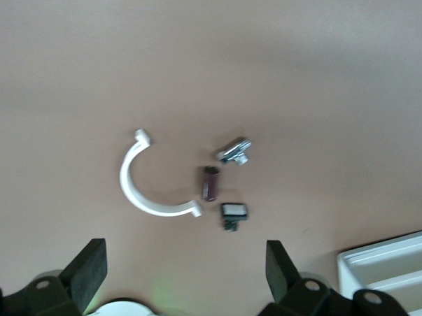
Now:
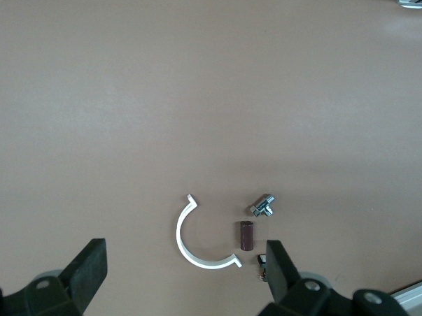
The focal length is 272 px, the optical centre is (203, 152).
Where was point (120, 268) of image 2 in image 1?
[56, 205]
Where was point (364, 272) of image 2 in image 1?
[336, 227]
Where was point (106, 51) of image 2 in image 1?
out of view
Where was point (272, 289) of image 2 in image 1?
on the gripper
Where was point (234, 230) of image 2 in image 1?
[196, 175]
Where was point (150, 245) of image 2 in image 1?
[91, 183]
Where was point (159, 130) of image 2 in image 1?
[95, 32]
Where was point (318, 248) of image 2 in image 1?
[293, 201]
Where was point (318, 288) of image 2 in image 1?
on the gripper
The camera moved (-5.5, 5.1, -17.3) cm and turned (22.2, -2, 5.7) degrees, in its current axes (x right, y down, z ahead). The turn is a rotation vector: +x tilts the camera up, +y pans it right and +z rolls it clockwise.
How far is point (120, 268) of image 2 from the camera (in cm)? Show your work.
In image 1: (56, 205)
Lens distortion: small
With the camera's turn undone = (56, 205) rotated by (-22.2, 2, -5.7) degrees = (55, 345)
Shift in y = 345 − 268 = 77 px
Pixels from centre = 345 − 152 = 193 px
Depth = (focal length × move down − pixels from centre × move ahead) / shift = (272 × 5.1 − 193 × (-17.3)) / 77 = (1387.2 − (-3338.9)) / 77 = 4726.1 / 77 = 61.4 cm
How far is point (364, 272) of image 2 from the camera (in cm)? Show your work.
In image 1: (336, 227)
Lens distortion: small
With the camera's turn undone = (336, 227) rotated by (-22.2, 2, -5.7) degrees = (392, 346)
Shift in y = 346 − 272 = 74 px
Pixels from centre = 346 − 152 = 194 px
Depth = (focal length × move down − pixels from centre × move ahead) / shift = (272 × 5.1 − 194 × (-17.3)) / 74 = (1387.2 − (-3356.2)) / 74 = 4743.4 / 74 = 64.1 cm
